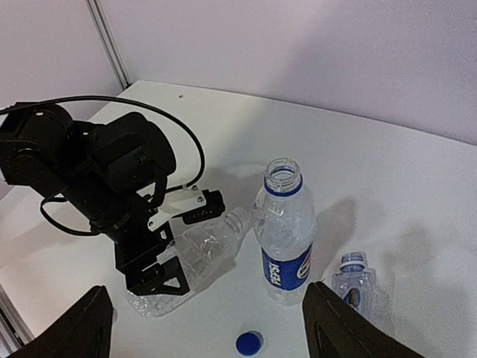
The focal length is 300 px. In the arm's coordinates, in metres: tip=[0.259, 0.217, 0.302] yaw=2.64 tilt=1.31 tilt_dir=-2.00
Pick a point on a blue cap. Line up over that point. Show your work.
Blue cap: at (248, 344)
Where the gripper would land: below the picture
Error right in the picture ≈ -0.019 m
Error up in the picture ≈ 0.044 m
Picture right, in the arm's axes = (cos(yaw), sin(yaw)) = (cos(2.64), sin(2.64)) = (-0.877, 0.481)
Picture up, in the arm's axes = (-sin(yaw), cos(yaw)) = (-0.481, -0.877)
Move = error right × picture right + error up × picture up = -0.019 × (-0.877, 0.481) + 0.044 × (-0.481, -0.877) = (-0.005, -0.048) m
Goal = tip + move = (0.259, 0.217) + (-0.005, -0.048) = (0.254, 0.169) m
Distance to move = √((-0.005)² + (-0.048)²) = 0.048 m
Lined up to begin with (within 0.02 m)? 0.048 ≥ 0.02, so no
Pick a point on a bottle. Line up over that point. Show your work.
Bottle: at (284, 216)
Where the gripper would land: below the picture
Error right in the picture ≈ 0.040 m
Error up in the picture ≈ 0.102 m
Picture right, in the arm's axes = (cos(yaw), sin(yaw)) = (cos(2.64), sin(2.64)) = (-0.877, 0.481)
Picture up, in the arm's axes = (-sin(yaw), cos(yaw)) = (-0.481, -0.877)
Move = error right × picture right + error up × picture up = 0.040 × (-0.877, 0.481) + 0.102 × (-0.481, -0.877) = (-0.084, -0.070) m
Goal = tip + move = (0.259, 0.217) + (-0.084, -0.070) = (0.175, 0.147) m
Distance to move = √((-0.084)² + (-0.070)²) = 0.109 m
Lined up to begin with (within 0.02 m)? 0.109 ≥ 0.02, so no
